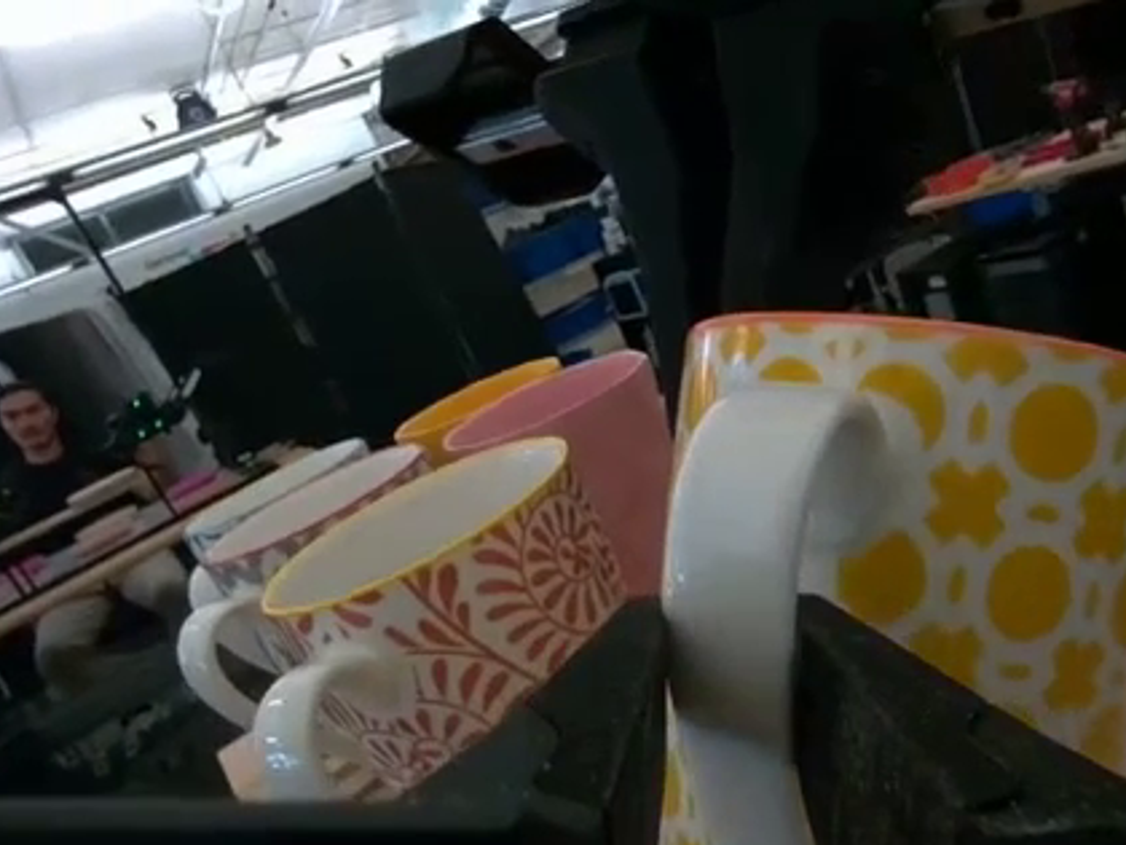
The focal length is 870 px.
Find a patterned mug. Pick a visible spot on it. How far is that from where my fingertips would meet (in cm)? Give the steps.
Where the fingertips would meet: pixel (738, 641), depth ~ 11.0 cm
Patterned mug: pixel (446, 599), depth ~ 18.9 cm
Forward = object depth - fingertip depth = 18.9 - 11.0 = 7.9 cm
Right of the fingertips ~ -5.6 cm
Down from the fingertips ~ 0.5 cm
Total distance = sqrt(forward**2 + right**2 + down**2) = sqrt(7.9**2 + (-5.6)**2 + 0.5**2) = 9.7 cm
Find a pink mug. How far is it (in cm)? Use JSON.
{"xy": [593, 403], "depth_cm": 31.0}
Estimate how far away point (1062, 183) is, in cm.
272.1
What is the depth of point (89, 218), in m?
4.294
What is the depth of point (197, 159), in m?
4.626
